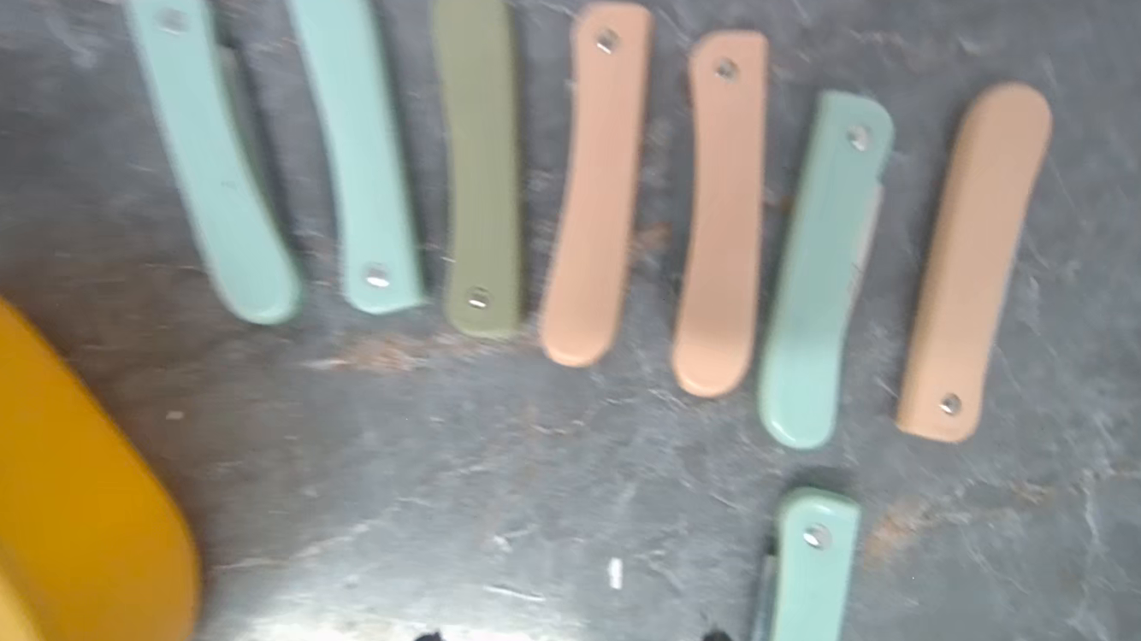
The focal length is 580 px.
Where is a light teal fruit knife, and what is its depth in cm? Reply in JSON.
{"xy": [849, 146], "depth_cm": 16.9}
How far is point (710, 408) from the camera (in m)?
0.18
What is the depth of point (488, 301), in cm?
17.1
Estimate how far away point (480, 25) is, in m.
0.17
